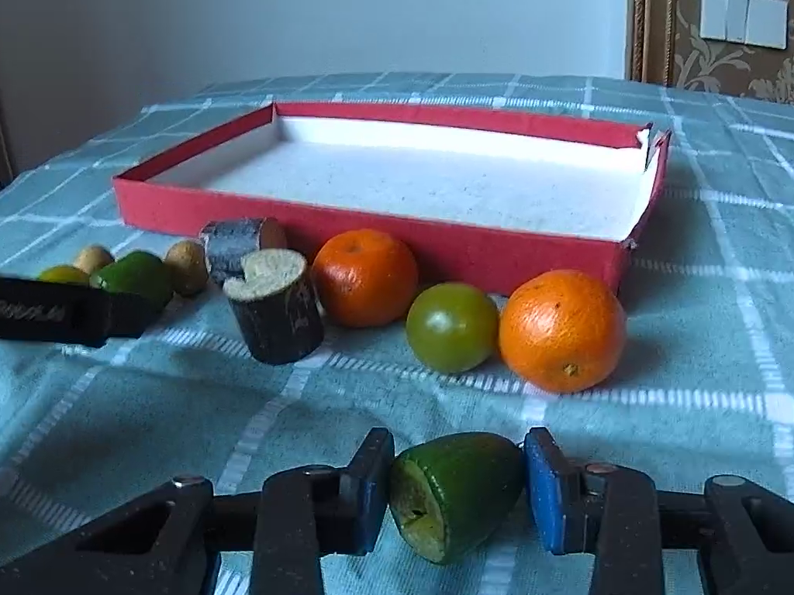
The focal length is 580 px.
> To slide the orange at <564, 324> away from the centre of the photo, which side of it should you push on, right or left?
Left.
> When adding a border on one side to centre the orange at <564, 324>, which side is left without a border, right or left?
Left.
